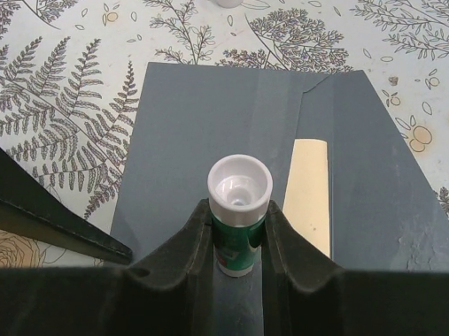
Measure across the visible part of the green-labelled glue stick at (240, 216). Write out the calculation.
Actual size ≈ 1.7 cm
Edge pixels: (212, 216), (265, 216)
Size in pixels = 265 − 212 = 53 px
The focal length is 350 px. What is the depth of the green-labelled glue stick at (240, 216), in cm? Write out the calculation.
Distance from the camera = focal length × actual size ÷ size in pixels = 350 × 1.7 ÷ 53 = 11.2 cm
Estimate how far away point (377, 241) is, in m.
0.166
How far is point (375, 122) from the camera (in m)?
0.193
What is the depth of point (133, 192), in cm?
18.1
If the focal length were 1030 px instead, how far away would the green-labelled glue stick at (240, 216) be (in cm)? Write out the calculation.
Distance from the camera = focal length × actual size ÷ size in pixels = 1030 × 1.7 ÷ 53 = 33.0 cm
